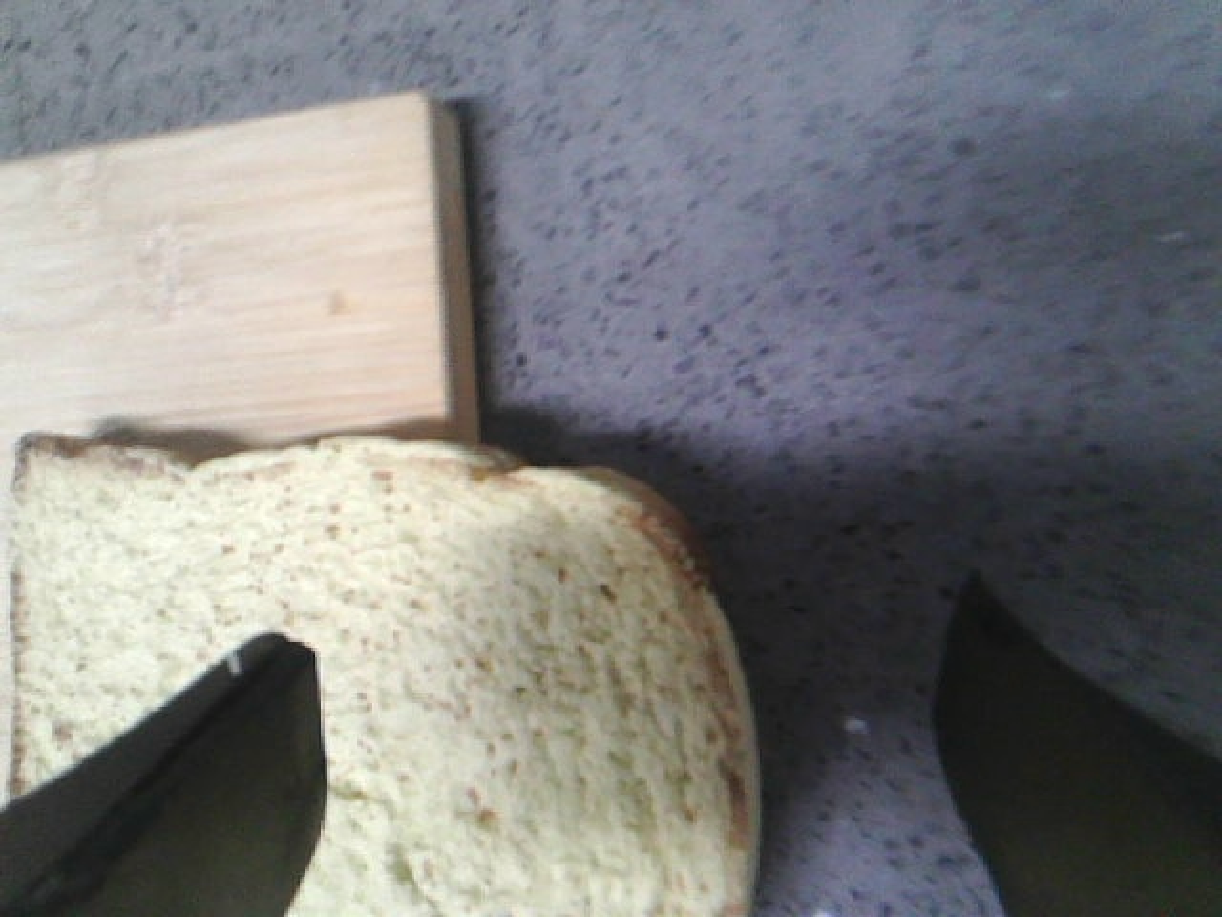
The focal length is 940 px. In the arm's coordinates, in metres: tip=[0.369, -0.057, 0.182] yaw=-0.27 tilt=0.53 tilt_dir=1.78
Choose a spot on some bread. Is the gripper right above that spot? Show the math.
Bread: at (541, 736)
Going straight down, the gripper lands at: (687, 655)
Gap right in the picture ≈ -0.025 m
Gap up in the picture ≈ -0.013 m
Picture right, in the arm's axes = (cos(yaw), sin(yaw)) = (cos(-0.27), sin(-0.27)) = (0.964, -0.267)
Picture up, in the arm's axes = (-sin(yaw), cos(yaw)) = (0.267, 0.964)
Move = gap right × picture right + gap up × picture up = -0.025 × (0.964, -0.267) + (-0.013) × (0.267, 0.964) = (-0.028, -0.006) m
Target = tip + move = (0.369, -0.057) + (-0.028, -0.006) = (0.341, -0.063) m
Distance to move = √((-0.028)² + (-0.006)²) = 0.029 m
Lined up (within 0.02 m)? 0.029 ≥ 0.02, so no
